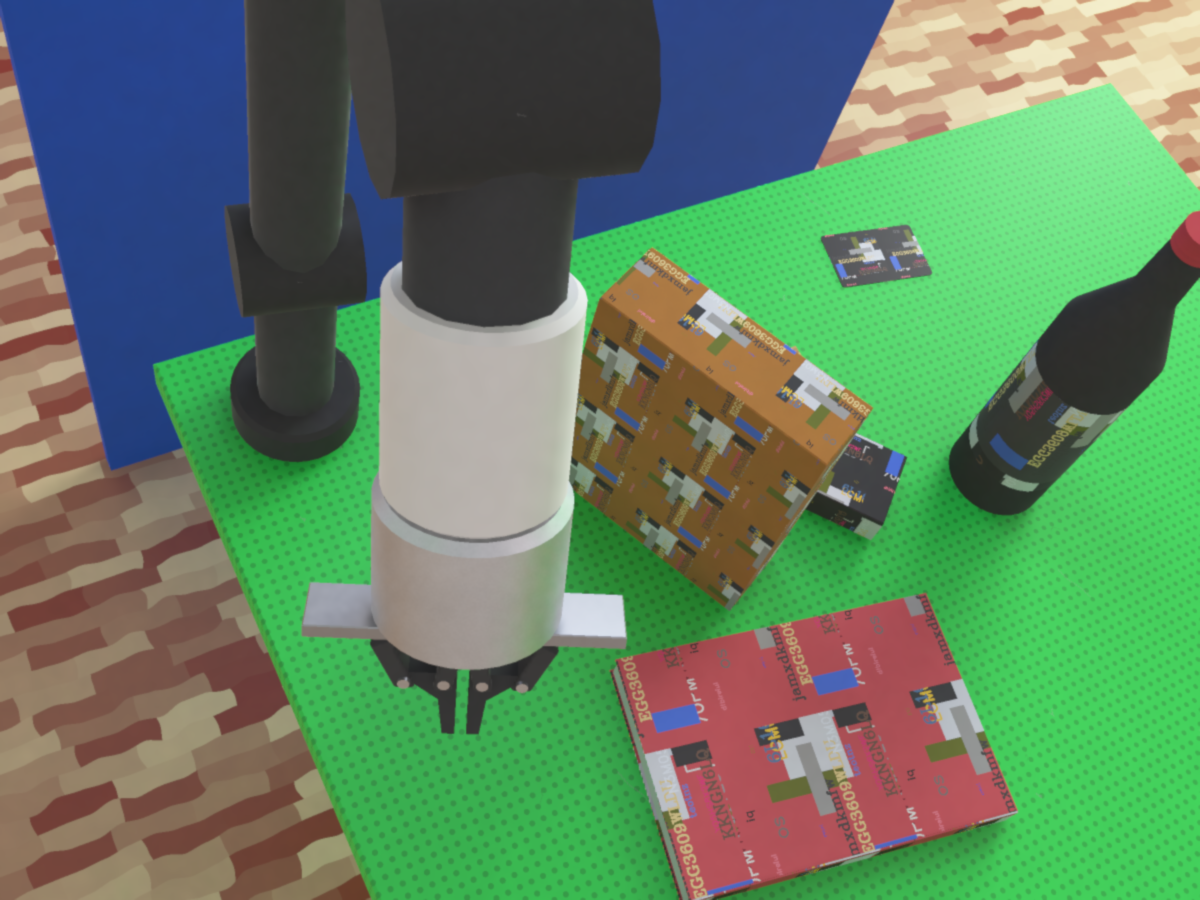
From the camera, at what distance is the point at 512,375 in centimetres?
42.0

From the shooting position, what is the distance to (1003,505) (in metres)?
1.06

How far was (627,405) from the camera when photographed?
0.89 meters

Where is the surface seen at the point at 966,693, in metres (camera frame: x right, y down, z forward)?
(0.253, 0.168, 0.966)

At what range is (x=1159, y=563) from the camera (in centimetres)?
107.5

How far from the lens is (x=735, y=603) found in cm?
98.5

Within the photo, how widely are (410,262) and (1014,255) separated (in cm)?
89.9

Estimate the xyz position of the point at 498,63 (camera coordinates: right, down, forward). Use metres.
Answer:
(-0.026, -0.100, 0.363)

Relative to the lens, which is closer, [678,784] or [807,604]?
[678,784]

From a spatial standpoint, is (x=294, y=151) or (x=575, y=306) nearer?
(x=575, y=306)

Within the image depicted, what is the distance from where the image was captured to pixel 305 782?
1.52 meters

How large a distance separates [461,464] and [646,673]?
0.52 meters

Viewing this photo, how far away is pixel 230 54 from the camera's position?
1.20 metres

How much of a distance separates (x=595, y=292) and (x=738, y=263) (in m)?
0.13

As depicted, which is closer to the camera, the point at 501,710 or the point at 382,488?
the point at 382,488

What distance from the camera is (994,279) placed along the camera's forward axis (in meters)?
1.19

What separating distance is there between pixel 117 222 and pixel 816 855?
86.1 cm
